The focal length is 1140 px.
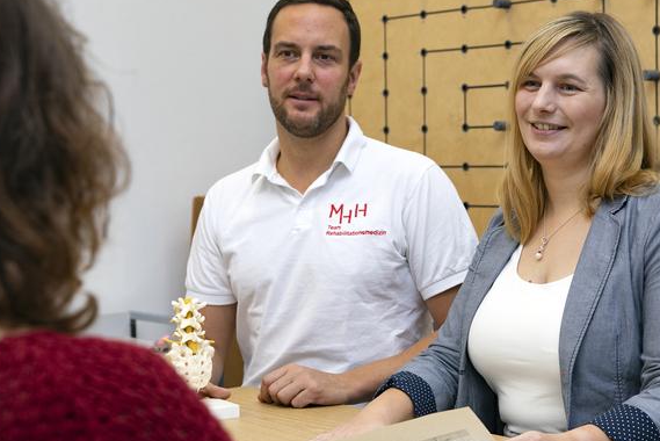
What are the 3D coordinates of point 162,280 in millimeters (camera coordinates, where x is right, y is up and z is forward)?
(-561, -201, 3827)

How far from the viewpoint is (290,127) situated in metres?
2.68

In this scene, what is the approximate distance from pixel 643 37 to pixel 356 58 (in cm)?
88

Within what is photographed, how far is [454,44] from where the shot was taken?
12.1 ft

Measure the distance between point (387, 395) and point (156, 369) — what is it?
128 centimetres

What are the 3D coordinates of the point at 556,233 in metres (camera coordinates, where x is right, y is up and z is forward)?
(0.42, -0.02, 2.10)

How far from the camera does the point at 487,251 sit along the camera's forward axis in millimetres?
2191

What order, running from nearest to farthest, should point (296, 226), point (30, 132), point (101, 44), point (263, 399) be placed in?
point (30, 132)
point (263, 399)
point (296, 226)
point (101, 44)

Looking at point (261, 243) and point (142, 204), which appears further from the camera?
point (142, 204)

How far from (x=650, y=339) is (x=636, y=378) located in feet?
0.32

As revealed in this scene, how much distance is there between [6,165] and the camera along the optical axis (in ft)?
2.21

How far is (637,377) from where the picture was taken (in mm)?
1914

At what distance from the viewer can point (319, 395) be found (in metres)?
2.18

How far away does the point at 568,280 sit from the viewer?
199 cm

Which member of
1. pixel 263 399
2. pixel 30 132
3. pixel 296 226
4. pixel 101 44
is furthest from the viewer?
pixel 101 44

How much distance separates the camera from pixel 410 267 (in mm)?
2632

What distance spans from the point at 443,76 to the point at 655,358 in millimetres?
2029

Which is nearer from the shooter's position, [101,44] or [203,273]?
[203,273]

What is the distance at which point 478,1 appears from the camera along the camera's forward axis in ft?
11.9

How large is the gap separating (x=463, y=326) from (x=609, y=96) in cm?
50

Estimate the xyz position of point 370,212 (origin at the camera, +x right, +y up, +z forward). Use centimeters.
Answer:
(9, 2, 260)

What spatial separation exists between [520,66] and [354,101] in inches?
74.6

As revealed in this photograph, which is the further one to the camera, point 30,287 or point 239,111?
point 239,111
